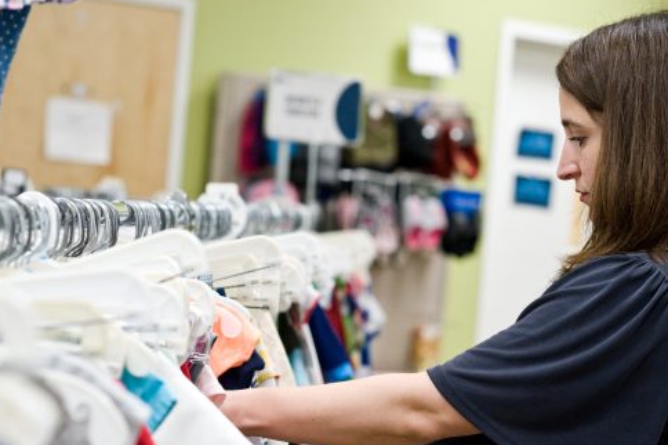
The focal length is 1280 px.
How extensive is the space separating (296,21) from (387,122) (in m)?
0.90

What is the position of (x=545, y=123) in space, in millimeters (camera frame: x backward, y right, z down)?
(-8115, 1348, -628)

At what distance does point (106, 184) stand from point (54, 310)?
4292mm

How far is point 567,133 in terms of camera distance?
2.06 m

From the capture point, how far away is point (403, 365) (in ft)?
24.1

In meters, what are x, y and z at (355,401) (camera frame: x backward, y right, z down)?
(-1.94, 0.03, 0.27)

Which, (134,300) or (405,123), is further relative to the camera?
(405,123)

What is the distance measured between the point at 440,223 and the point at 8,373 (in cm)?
605

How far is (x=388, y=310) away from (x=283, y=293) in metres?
4.71

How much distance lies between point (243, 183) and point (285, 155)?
1201mm

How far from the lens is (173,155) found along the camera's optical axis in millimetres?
7130

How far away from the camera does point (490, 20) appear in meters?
7.88

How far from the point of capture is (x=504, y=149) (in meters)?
7.99

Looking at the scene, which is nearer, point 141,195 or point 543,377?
point 543,377

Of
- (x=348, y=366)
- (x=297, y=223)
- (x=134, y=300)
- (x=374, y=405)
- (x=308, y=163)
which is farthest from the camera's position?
(x=308, y=163)

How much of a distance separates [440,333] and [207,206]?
4.59 meters

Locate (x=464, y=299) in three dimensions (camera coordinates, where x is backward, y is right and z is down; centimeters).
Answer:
(-792, 81, 48)

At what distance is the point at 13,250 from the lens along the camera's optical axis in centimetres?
182

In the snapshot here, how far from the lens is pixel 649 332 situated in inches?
72.9

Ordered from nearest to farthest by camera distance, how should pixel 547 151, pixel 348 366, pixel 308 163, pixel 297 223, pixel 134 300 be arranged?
pixel 134 300, pixel 348 366, pixel 297 223, pixel 308 163, pixel 547 151

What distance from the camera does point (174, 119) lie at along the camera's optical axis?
712 centimetres

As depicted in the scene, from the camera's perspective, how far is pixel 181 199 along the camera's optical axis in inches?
115
